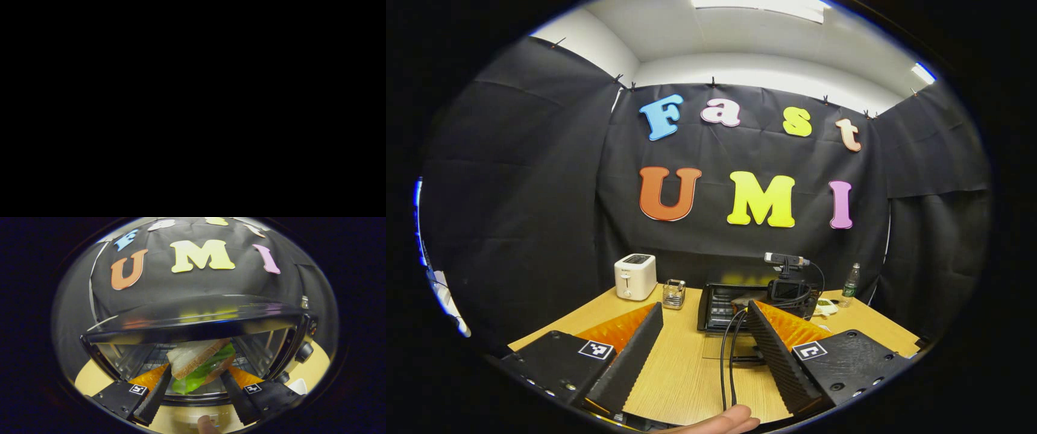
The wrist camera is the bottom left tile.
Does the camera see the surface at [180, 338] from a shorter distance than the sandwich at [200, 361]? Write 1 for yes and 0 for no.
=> 1
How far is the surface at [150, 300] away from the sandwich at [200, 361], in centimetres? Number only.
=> 47.9
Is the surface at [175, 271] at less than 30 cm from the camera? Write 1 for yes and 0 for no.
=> 0
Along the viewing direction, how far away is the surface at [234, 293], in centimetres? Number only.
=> 47.4
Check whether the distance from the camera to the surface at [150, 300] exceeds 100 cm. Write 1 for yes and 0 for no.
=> 0
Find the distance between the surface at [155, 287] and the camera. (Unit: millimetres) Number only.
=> 443
